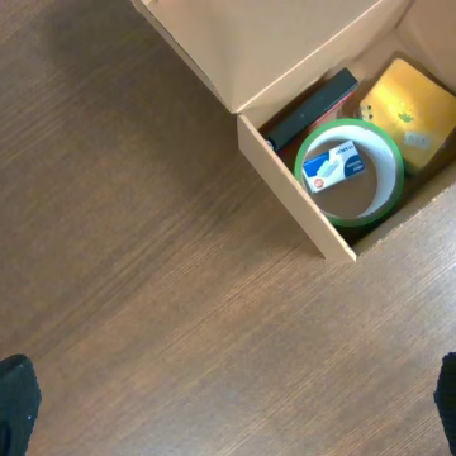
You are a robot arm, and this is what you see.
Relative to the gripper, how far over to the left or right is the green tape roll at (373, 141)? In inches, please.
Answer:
right 4.3
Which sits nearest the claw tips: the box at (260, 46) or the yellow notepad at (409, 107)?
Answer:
box
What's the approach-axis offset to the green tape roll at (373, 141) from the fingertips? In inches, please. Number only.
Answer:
10.8
